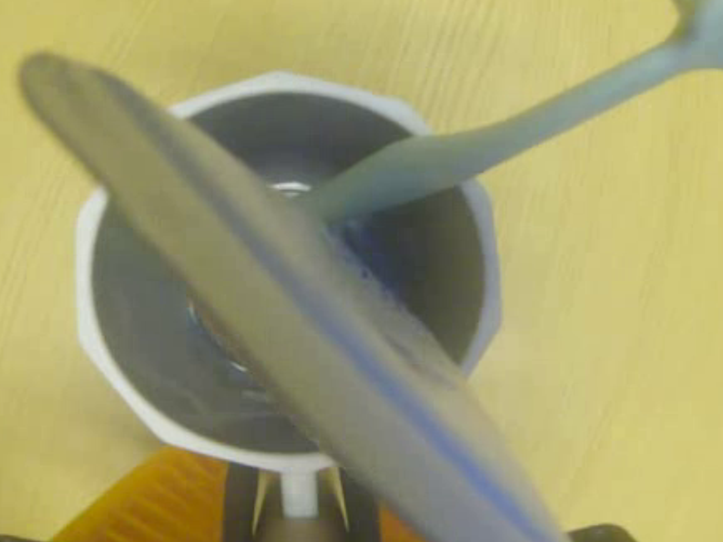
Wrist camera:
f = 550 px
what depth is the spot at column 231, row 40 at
21.1 cm

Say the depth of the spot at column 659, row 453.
23.8 cm

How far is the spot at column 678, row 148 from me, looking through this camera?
24.7 cm

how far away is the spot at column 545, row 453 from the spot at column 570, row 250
11.0 cm

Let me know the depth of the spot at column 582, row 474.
23.5 cm

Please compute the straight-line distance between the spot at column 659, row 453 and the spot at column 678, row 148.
18.3 cm

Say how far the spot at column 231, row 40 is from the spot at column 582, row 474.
29.0 cm

